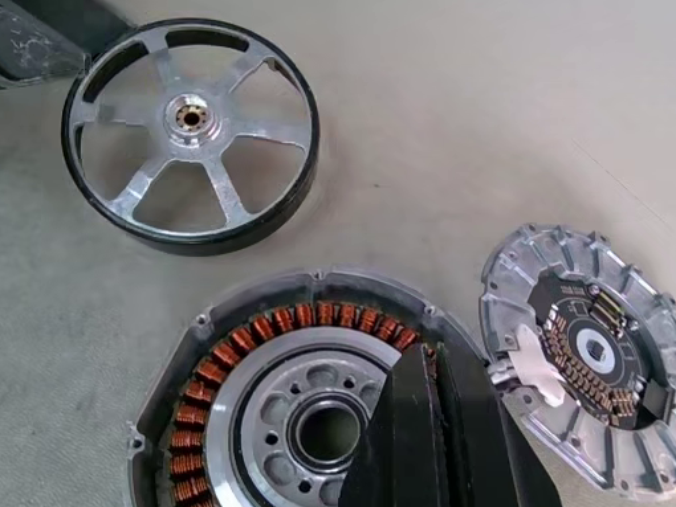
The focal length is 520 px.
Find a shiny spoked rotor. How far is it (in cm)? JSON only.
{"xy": [192, 119], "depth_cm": 16.8}
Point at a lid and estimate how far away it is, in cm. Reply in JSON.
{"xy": [597, 366], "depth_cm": 15.8}
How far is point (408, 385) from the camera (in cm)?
7.9
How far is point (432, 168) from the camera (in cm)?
20.9
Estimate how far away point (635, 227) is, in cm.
21.0
